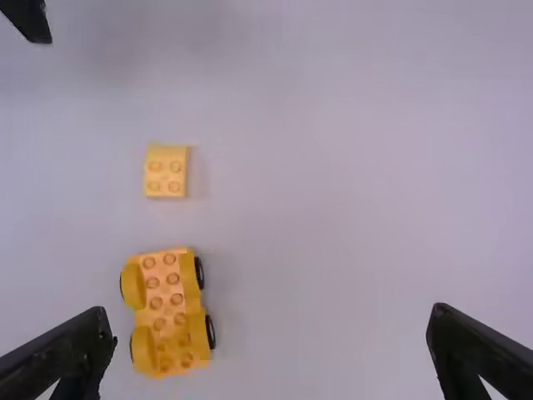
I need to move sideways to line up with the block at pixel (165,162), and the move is 3.3 inches left.
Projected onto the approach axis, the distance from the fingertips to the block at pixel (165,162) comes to 7.1 inches.
